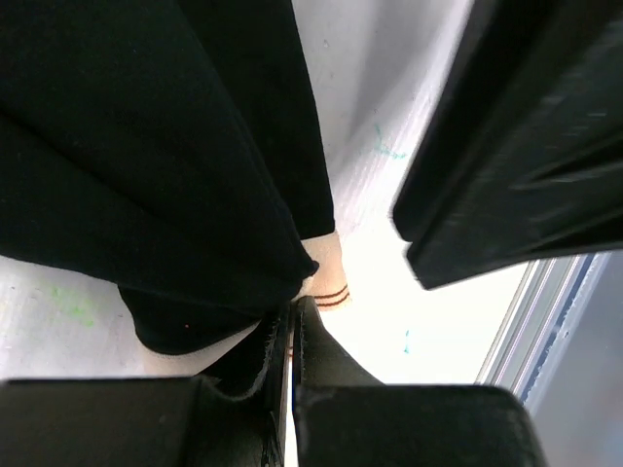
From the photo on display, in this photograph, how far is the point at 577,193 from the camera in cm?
7.9

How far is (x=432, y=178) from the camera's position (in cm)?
10.4

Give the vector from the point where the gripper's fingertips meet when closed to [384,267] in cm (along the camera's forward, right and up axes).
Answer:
(3.9, 4.1, 0.9)

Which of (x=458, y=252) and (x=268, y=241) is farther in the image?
(x=268, y=241)

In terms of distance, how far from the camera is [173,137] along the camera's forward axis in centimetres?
12.0

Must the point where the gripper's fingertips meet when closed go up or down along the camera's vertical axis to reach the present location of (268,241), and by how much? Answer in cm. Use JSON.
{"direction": "up", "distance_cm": 2.2}

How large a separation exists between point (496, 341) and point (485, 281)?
5.4 centimetres

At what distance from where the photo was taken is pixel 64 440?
3.0 cm

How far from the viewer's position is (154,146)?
11.8 cm

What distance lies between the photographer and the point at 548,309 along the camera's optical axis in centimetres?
27.4

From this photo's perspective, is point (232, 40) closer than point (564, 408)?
Yes

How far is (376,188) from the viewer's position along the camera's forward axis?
17.1cm

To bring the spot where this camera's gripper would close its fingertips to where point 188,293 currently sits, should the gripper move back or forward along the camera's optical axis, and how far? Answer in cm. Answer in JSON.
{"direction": "back", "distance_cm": 2.0}

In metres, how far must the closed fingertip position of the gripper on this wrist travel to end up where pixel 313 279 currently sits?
0.018

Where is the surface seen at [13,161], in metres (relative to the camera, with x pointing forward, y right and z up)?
(0.103, -0.084, 0.021)

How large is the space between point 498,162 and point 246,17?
0.095 meters

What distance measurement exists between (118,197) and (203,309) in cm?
4.8

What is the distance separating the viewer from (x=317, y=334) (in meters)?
0.100

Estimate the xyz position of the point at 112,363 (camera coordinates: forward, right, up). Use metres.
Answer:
(0.133, -0.073, -0.045)

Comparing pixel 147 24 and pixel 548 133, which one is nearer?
pixel 548 133

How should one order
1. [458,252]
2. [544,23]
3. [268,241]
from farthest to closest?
[268,241] > [458,252] > [544,23]

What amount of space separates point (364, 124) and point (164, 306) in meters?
0.106

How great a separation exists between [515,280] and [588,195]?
0.615ft

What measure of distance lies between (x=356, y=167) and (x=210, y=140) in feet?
0.211

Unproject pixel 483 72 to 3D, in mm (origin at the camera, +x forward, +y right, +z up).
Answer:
(88, 39, 39)

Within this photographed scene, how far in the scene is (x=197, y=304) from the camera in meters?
0.133

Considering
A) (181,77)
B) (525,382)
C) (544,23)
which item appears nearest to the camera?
(544,23)
